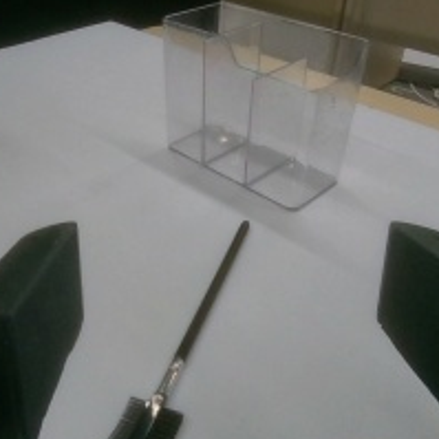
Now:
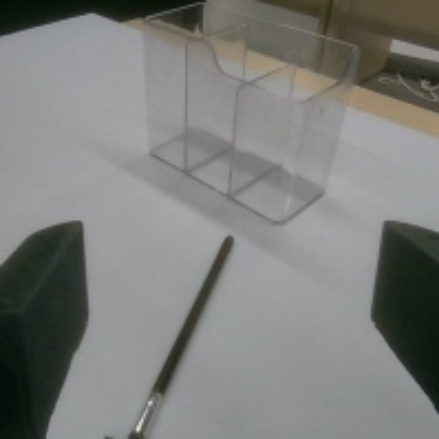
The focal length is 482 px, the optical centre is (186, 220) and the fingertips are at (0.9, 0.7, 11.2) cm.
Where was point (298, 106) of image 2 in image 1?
[311, 95]
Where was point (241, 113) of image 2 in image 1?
[256, 106]
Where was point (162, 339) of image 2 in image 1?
[181, 313]
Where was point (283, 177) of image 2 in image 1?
[297, 168]
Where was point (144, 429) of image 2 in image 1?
[167, 390]
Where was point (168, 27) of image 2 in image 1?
[187, 28]
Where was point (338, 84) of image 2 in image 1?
[350, 74]
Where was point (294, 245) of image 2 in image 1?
[308, 230]
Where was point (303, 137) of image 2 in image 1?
[315, 128]
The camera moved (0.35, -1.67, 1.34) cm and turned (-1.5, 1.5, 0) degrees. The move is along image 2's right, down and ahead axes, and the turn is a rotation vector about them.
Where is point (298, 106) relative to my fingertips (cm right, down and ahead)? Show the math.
Same point in image 1: (311, 95)
Lens distortion: small
With the camera's turn undone = (311, 95) rotated by (1.5, -1.5, 0) degrees = (298, 82)
Disparity in y = 82 − 106 = -24 px
Pixels from centre = 82 − 220 = -138 px
Depth = (focal length × move down − pixels from centre × move ahead) ÷ disparity = (482 × (-1.67) − (-138) × 1.34) ÷ (-24) = (-804.94 − (-184.92)) ÷ (-24) = -620.02 ÷ (-24) = 25.8 cm
Right of the camera = (x − centre x) × depth ÷ focal length = (298 − 186) × 25.8 ÷ 482 = 6.0 cm
Down from the camera = (y − centre y) × depth ÷ focal length = (106 − 220) × 25.8 ÷ 482 = -6.1 cm
Offset = (right, down, depth) − fingertips = (6.0, -6.1, 25.8) − (0.9, 0.7, 11.2) = (5.1, -6.8, 14.6) cm
Would the fingertips close on that exact spot? no
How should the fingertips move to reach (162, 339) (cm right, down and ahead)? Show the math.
Same point in image 1: (181, 313)
Lens distortion: small
With the camera's turn undone = (181, 313) rotated by (1.5, -1.5, 0) degrees = (168, 300)
Disparity in y = 300 − 339 = -39 px
Pixels from centre = 300 − 220 = 80 px
Depth = (focal length × move down − pixels from centre × move ahead) ÷ disparity = (482 × (-1.67) − 80 × 1.34) ÷ (-39) = (-804.94 − 107.2) ÷ (-39) = -912.14 ÷ (-39) = 23.4 cm
Right of the camera = (x − centre x) × depth ÷ focal length = (162 − 186) × 23.4 ÷ 482 = -1.2 cm
Down from the camera = (y − centre y) × depth ÷ focal length = (339 − 220) × 23.4 ÷ 482 = 5.8 cm
Offset = (right, down, depth) − fingertips = (-1.2, 5.8, 23.4) − (0.9, 0.7, 11.2) = (-2.1, 5.1, 12.2) cm
Would the fingertips close on that exact spot? no
